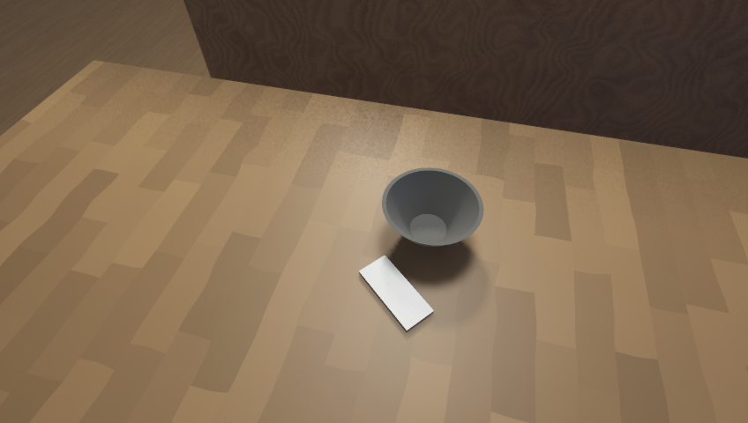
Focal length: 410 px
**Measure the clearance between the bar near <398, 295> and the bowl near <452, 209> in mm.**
25 millimetres

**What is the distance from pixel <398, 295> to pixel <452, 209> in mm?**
102 millimetres

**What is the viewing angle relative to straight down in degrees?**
39 degrees

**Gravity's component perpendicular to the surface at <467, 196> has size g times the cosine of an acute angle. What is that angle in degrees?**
59 degrees

